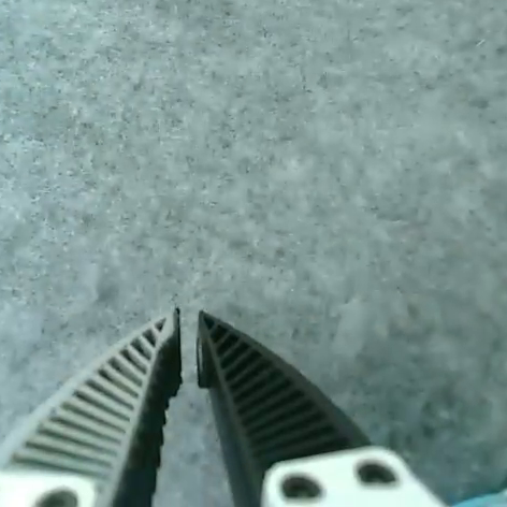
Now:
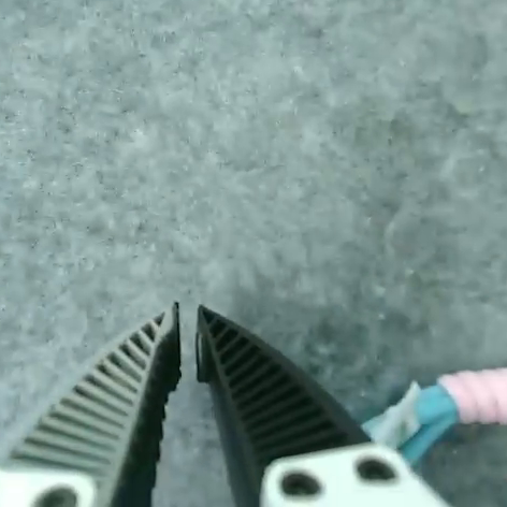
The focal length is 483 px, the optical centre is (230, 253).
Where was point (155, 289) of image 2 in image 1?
[285, 314]
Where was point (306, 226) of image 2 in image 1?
[444, 287]
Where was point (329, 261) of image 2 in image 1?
[462, 327]
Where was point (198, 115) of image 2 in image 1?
[353, 158]
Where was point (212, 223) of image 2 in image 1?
[350, 264]
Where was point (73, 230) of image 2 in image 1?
[218, 241]
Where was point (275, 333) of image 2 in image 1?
[397, 386]
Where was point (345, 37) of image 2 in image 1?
out of view
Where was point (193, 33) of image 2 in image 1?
[361, 81]
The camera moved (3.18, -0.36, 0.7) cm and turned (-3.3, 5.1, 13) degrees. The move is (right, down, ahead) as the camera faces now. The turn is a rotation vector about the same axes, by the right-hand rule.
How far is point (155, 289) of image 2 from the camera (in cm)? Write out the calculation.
Same point in image 1: (285, 314)
Lens distortion: small
With the camera's turn undone = (285, 314) rotated by (3.3, -5.1, -13) degrees = (251, 277)
Shift in x = 251 - 155 = 96 px
Pixels from centre = 251 - 230 = 21 px
Depth = (focal length · move right - pixels from centre · move ahead) / shift = (483 · 3.18 - 21 · 0.7) / 96 = (1535.94 - 14.7) / 96 = 1521.24 / 96 = 15.8 cm
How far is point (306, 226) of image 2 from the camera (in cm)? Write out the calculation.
Same point in image 1: (444, 287)
Lens distortion: small
With the camera's turn undone = (444, 287) rotated by (3.3, -5.1, -13) degrees = (394, 216)
Shift in x = 394 - 306 = 88 px
Pixels from centre = 394 - 230 = 164 px
Depth = (focal length · move right - pixels from centre · move ahead) / shift = (483 · 3.18 - 164 · 0.7) / 88 = (1535.94 - 114.8) / 88 = 1421.14 / 88 = 16.1 cm
